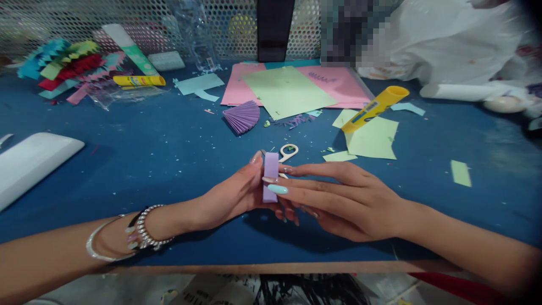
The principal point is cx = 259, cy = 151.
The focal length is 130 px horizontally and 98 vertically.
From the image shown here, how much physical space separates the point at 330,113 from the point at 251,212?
10.93 inches

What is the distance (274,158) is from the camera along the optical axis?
0.15 m

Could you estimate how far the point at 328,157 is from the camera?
0.22 meters

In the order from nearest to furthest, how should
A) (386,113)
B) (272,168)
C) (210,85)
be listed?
1. (272,168)
2. (386,113)
3. (210,85)

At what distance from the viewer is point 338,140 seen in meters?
0.24

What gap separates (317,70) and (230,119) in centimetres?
30.0

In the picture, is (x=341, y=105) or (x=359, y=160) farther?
(x=341, y=105)

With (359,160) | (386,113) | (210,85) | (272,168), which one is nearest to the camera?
(272,168)

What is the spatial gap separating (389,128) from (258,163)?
28.4 centimetres

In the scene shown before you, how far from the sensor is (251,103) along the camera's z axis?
26.4 cm

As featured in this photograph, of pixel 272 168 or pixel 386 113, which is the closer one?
pixel 272 168

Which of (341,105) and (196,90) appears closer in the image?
(341,105)

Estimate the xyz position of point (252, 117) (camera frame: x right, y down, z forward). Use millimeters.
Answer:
(-14, -86, 249)

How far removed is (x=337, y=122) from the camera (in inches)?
10.14

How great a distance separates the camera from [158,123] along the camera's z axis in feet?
0.85

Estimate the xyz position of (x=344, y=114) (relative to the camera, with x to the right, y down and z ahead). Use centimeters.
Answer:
(17.2, -10.2, 27.0)

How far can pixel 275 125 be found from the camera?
256 millimetres

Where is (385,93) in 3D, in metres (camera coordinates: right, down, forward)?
(0.154, -0.095, 0.162)

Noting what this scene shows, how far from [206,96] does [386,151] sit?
1.246 feet

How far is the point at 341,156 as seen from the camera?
21.9 cm

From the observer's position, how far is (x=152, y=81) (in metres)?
0.30

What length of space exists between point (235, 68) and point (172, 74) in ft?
0.55

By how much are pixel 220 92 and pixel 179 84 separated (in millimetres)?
110
